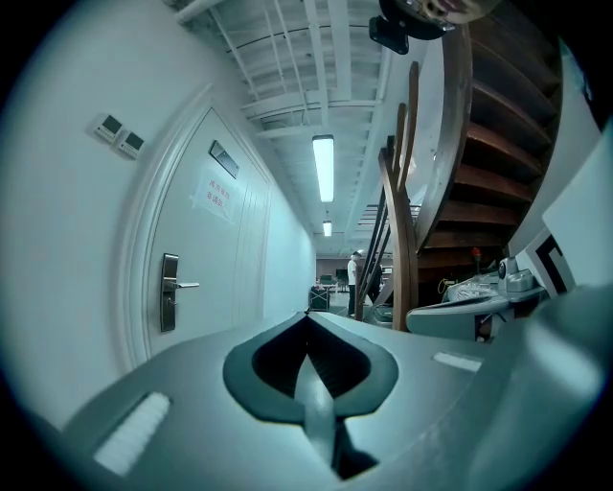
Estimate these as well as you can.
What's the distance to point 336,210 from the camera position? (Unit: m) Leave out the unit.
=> 3.18
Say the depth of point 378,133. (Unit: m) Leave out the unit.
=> 1.12
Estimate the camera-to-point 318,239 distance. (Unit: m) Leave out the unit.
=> 4.03
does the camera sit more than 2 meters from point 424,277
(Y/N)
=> N.
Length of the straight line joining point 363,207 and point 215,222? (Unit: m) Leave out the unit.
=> 2.46
